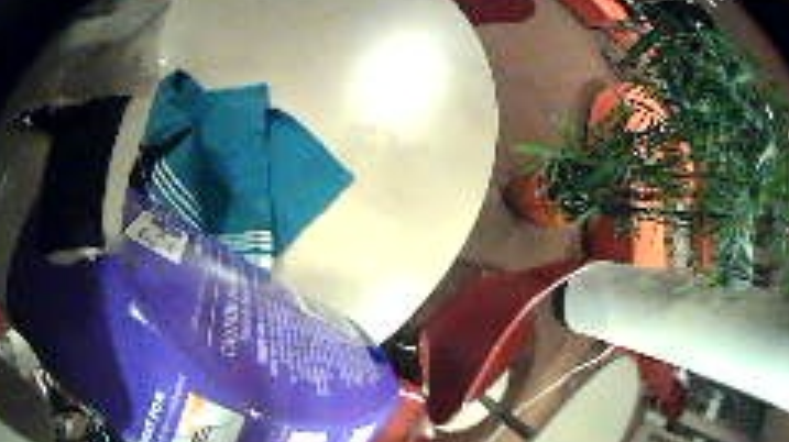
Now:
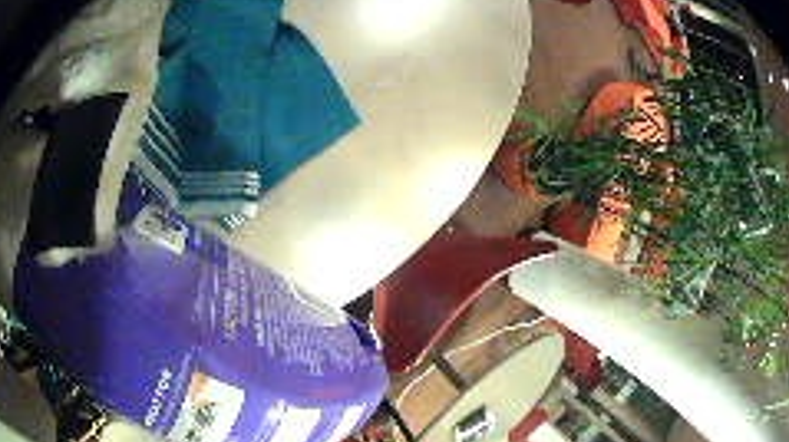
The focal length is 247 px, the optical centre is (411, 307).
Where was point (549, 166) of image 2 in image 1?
[567, 189]
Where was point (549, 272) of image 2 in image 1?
[603, 296]
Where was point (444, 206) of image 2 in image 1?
[452, 237]
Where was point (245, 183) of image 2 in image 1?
[259, 239]
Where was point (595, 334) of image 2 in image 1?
[667, 349]
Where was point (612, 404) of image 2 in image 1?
[704, 425]
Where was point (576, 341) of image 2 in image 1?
[650, 364]
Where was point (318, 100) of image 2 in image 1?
[313, 166]
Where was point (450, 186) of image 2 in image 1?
[454, 217]
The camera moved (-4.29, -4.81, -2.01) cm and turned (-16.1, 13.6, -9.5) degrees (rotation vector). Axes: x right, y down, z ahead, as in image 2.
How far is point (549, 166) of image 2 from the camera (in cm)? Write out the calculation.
Match in image 1: (567, 189)
Lens distortion: too large to triangulate
Estimated depth ≈ 90.5 cm
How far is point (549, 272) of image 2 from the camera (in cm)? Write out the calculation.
Match in image 1: (603, 296)
Lens distortion: too large to triangulate
Estimated depth ≈ 144.2 cm
